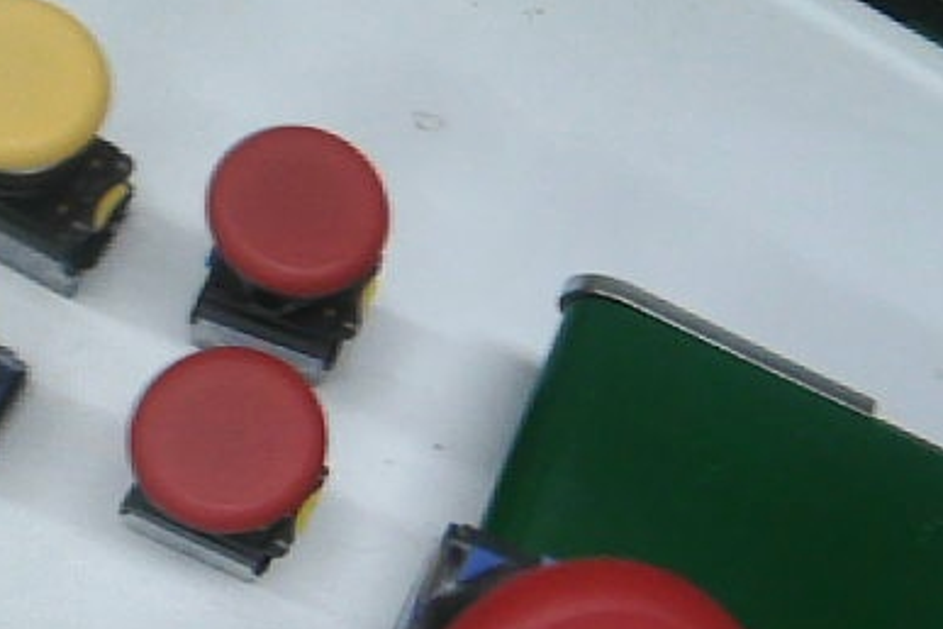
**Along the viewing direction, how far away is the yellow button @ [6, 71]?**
That's 24.3 centimeters.

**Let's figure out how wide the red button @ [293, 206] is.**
I'd say 3.7 centimeters.

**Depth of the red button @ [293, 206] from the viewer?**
Estimated at 25.6 centimeters.

